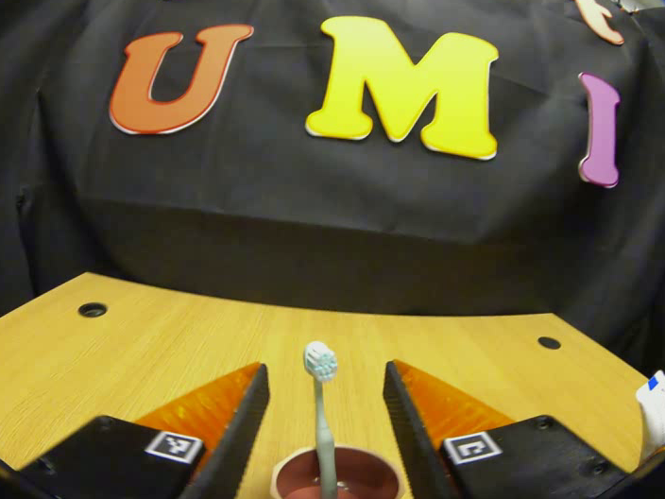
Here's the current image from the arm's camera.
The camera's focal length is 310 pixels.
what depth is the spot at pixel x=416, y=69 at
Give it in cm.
~44.4 centimeters.
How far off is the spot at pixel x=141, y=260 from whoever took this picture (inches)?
~19.2 inches.
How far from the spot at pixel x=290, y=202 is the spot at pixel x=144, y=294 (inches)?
~13.0 inches.
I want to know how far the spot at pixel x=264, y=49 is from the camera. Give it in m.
~0.435 meters.
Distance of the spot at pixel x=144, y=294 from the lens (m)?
~0.471 meters.
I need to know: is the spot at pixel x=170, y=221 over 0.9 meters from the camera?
No.
